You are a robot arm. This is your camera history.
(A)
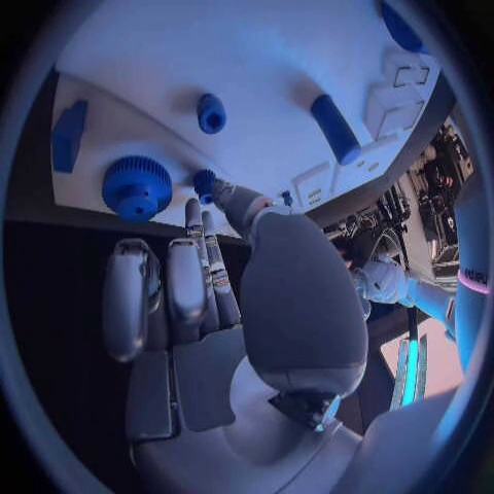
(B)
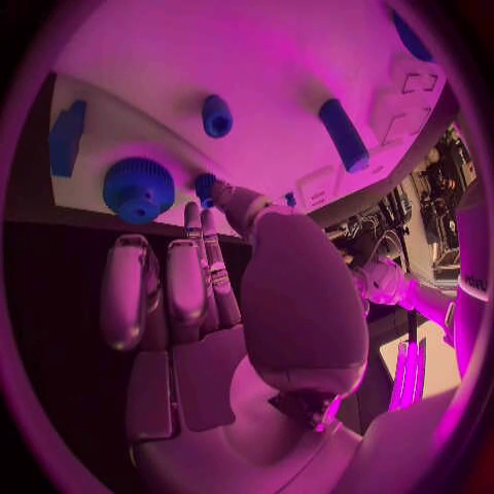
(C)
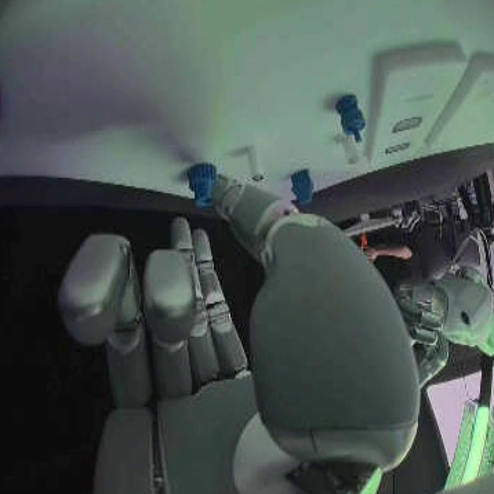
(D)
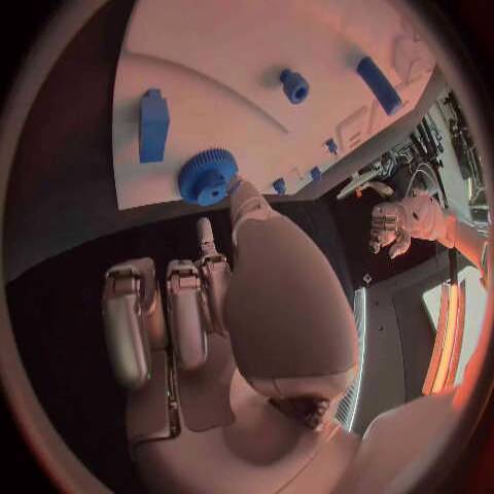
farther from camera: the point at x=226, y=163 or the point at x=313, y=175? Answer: The point at x=313, y=175
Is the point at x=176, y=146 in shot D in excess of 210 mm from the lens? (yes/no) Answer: No
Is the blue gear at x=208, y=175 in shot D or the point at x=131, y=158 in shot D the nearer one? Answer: The point at x=131, y=158 in shot D
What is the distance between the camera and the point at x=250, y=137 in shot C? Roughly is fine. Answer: About 112 mm
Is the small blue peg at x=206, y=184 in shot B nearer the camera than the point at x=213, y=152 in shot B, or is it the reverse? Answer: The point at x=213, y=152 in shot B
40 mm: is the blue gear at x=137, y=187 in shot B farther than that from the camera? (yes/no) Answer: Yes
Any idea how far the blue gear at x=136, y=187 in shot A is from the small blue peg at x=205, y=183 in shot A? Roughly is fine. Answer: About 57 mm
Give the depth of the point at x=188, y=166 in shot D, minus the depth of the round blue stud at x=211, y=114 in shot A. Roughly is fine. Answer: 51 mm
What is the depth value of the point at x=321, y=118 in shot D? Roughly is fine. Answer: About 113 mm
